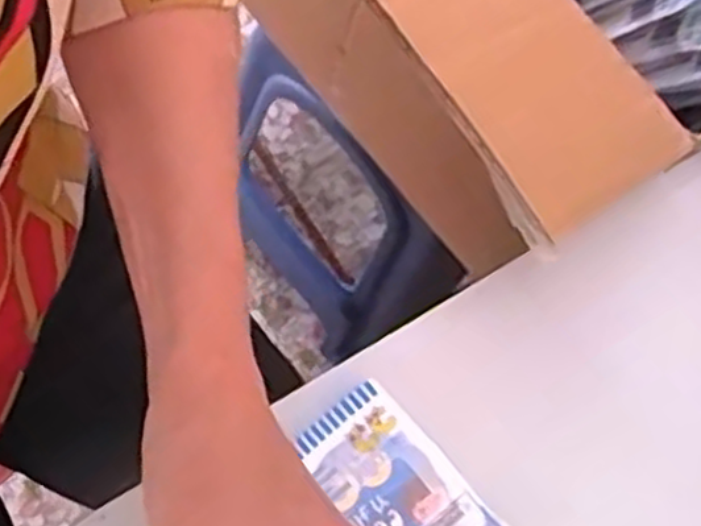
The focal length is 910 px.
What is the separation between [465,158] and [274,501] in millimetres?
402

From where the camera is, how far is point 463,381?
0.436m

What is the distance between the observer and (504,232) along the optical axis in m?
0.645

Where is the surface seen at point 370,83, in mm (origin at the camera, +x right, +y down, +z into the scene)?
(9, -118, 650)

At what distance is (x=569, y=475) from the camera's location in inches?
17.15

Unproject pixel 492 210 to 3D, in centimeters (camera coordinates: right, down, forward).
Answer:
(9.0, -3.1, 63.9)

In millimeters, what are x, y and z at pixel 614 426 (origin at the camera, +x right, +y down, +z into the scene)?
(123, 80, 449)

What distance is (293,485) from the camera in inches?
10.57

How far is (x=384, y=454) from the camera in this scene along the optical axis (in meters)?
0.389

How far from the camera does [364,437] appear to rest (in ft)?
1.288

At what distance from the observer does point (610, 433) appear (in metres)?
0.447

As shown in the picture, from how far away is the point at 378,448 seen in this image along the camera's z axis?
1.278ft

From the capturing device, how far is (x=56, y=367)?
57.2cm
